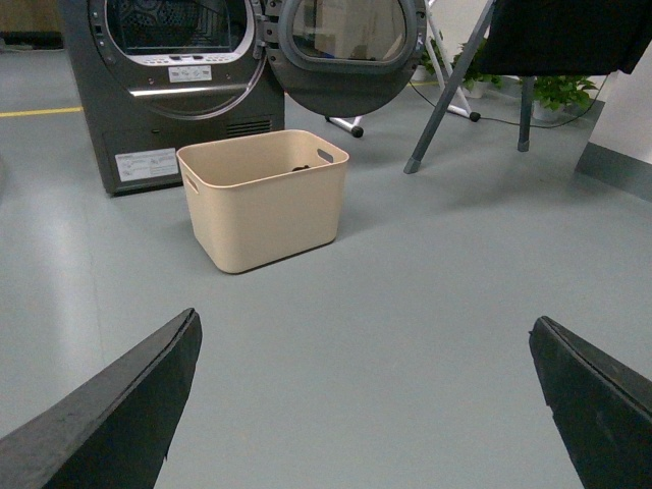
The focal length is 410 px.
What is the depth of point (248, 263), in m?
0.97
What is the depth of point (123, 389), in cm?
7.0
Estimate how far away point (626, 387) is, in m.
0.07
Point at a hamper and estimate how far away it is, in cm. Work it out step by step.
Position in the image: (266, 197)
Edge pixels: (190, 213), (344, 186)
Size in pixels = sqrt((344 - 190)^2 + (213 - 186)^2) = 156 px
Actual size ≈ 37.8 cm
Depth = focal length * actual size / size in pixels = 410 * 37.8 / 156 = 99.3 cm
